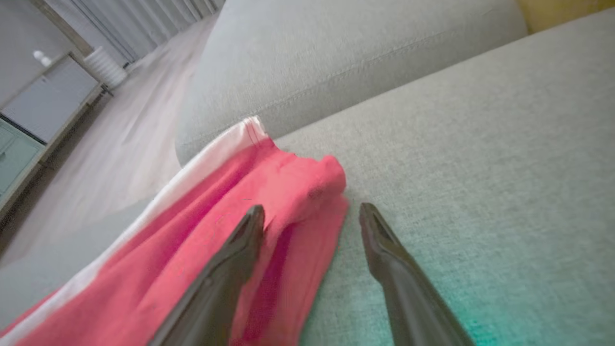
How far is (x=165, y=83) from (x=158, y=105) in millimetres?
373

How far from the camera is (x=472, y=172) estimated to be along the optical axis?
0.394 feet

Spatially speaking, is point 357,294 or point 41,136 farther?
point 41,136

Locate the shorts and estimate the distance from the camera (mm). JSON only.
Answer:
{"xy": [216, 202], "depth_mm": 160}

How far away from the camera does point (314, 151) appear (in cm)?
18.3

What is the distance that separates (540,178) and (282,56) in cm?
33.5

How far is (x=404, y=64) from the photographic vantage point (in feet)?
0.96

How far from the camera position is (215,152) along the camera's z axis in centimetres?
17.8

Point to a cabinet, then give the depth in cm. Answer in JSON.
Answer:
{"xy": [43, 105], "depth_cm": 164.9}

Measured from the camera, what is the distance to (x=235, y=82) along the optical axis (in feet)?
1.18

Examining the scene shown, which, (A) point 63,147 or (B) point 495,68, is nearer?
(B) point 495,68

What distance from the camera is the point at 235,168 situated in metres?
0.18

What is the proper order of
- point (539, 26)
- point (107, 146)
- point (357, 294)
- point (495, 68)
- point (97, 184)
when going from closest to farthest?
point (357, 294) → point (495, 68) → point (539, 26) → point (97, 184) → point (107, 146)

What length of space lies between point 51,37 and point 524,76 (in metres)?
3.51

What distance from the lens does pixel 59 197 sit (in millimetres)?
1385

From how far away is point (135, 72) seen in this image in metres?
2.48

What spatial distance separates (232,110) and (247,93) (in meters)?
0.03

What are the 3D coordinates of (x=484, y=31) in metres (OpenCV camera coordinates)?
(0.216, -0.197, 0.279)

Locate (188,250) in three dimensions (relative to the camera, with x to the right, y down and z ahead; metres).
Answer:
(-0.064, 0.031, 0.126)
